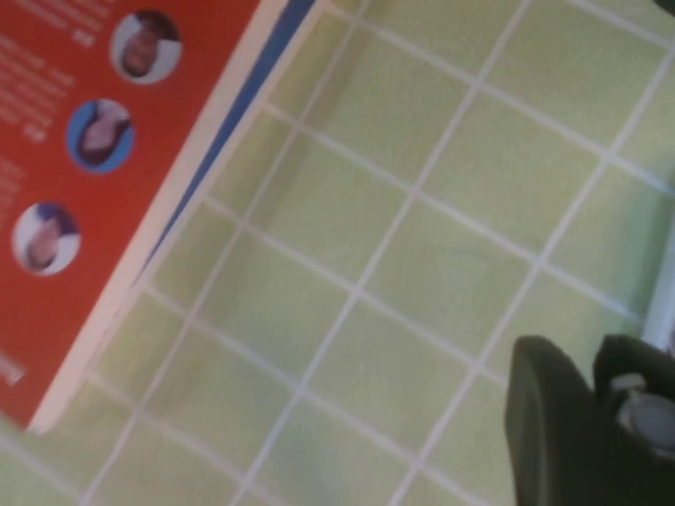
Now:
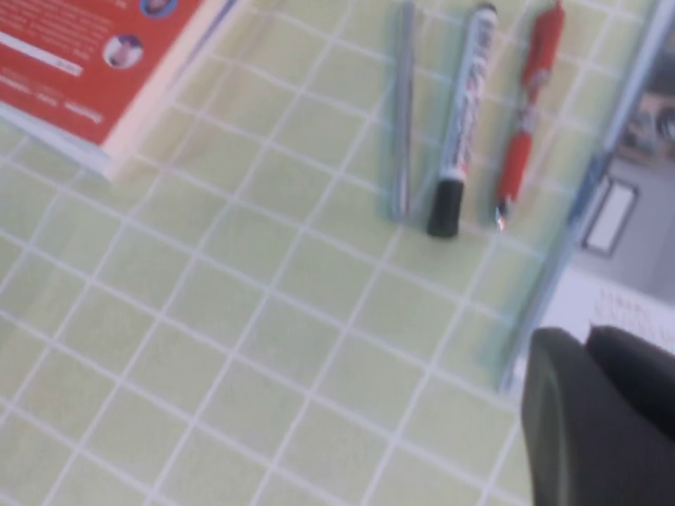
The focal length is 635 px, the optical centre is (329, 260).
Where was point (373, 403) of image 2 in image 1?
out of view
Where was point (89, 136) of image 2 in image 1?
[5, 408]
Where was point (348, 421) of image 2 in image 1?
out of view
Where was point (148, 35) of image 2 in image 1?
[86, 207]
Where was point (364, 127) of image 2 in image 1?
[465, 377]
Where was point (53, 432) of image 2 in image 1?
out of view
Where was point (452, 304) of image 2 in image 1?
out of view
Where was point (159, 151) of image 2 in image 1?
[128, 377]
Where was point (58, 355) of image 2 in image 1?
out of view
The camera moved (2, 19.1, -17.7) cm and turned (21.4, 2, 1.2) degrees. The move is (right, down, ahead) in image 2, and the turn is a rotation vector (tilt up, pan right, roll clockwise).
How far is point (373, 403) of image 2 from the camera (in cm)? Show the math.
Match in image 1: out of view, so can't triangulate
Estimated depth ≈ 31.6 cm
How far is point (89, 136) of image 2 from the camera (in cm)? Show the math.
Match in image 1: (5, 408)
Lens distortion: small
Without the rotation = (5, 408) rotated by (-21.4, -2, -1.2) degrees = (-81, 713)
Shift in y = 713 - 136 = 577 px
Pixels from centre = 713 - 260 = 453 px
Depth = (focal length * move down - pixels from centre * move ahead) / shift = (635 * 19.1 - 453 * (-17.7)) / 577 = (12128.5 - (-8018.1)) / 577 = 20146.6 / 577 = 34.9 cm
